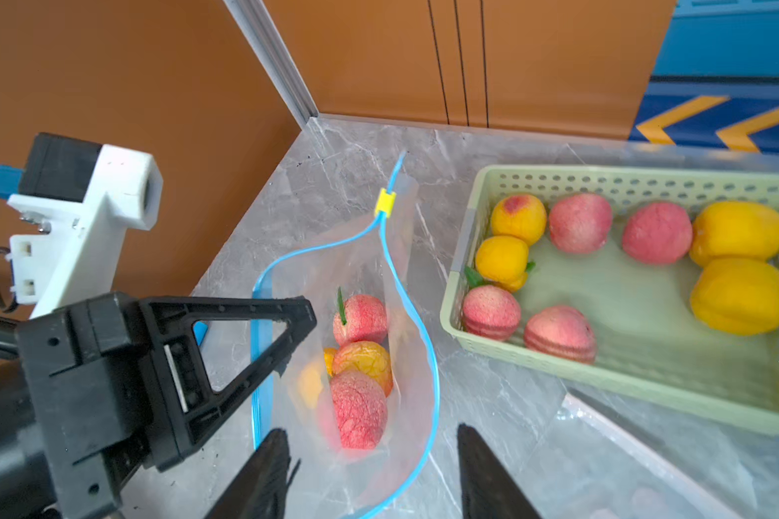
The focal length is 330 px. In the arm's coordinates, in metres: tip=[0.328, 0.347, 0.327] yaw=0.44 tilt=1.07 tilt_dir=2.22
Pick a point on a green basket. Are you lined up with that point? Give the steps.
Green basket: at (628, 174)
Spot straight below the gripper: (477, 476)
Error right in the picture ~ 0.203 m
Error up in the picture ~ 0.255 m
Picture right, in the arm's axes = (cos(yaw), sin(yaw)) = (cos(0.44), sin(0.44)) = (0.905, 0.426)
Picture up, in the arm's axes = (-sin(yaw), cos(yaw)) = (-0.426, 0.905)
Move = error right * picture right + error up * picture up = 0.203 * (0.905, 0.426) + 0.255 * (-0.426, 0.905) = (0.075, 0.317) m
Target = tip + move = (0.328, 0.347) + (0.075, 0.317) = (0.403, 0.664) m
Length of the move = sqrt(0.075**2 + 0.317**2) = 0.326 m
Lined up (within 0.02 m)? 0.326 >= 0.02, so no
